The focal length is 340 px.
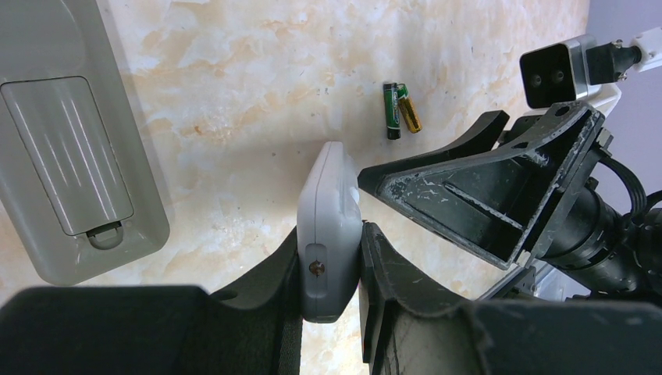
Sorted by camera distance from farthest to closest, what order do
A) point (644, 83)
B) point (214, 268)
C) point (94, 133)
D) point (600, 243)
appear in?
point (644, 83), point (600, 243), point (214, 268), point (94, 133)

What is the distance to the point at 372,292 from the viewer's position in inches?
4.01

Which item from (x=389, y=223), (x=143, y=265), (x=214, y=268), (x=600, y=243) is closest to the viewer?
(x=143, y=265)

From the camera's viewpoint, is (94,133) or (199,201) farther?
(199,201)

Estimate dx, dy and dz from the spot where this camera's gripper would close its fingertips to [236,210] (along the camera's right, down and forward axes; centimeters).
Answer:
(-5.8, -0.6, 4.5)

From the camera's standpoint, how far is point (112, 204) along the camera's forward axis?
0.434 ft

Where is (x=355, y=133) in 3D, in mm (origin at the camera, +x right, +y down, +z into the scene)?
(14, -40, 247)

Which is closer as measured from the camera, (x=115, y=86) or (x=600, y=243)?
(x=115, y=86)

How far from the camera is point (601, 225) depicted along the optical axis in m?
0.211

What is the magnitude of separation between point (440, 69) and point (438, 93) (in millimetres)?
21

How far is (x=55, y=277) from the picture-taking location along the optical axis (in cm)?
12.8

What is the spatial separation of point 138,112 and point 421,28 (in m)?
0.224

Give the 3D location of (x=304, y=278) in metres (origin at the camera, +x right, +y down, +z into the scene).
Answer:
(-0.011, 0.030, 0.113)

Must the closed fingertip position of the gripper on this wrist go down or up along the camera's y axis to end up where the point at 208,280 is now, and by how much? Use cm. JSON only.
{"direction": "down", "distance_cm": 3.3}

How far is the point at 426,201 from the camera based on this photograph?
0.182 meters

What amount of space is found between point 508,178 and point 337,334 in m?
0.176

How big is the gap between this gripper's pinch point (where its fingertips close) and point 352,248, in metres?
0.032

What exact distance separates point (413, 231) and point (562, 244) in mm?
129

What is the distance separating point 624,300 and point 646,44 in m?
0.169

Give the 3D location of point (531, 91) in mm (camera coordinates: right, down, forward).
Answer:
(143, -70, 245)

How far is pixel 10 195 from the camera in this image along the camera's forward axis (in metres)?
0.116

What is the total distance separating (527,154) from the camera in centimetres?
17.8

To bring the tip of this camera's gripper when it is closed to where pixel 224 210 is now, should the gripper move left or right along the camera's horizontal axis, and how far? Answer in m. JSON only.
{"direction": "left", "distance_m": 0.063}

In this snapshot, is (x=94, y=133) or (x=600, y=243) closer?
(x=94, y=133)

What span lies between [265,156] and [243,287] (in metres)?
0.129

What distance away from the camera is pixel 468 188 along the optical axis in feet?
0.607

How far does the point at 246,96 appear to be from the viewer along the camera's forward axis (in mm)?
187
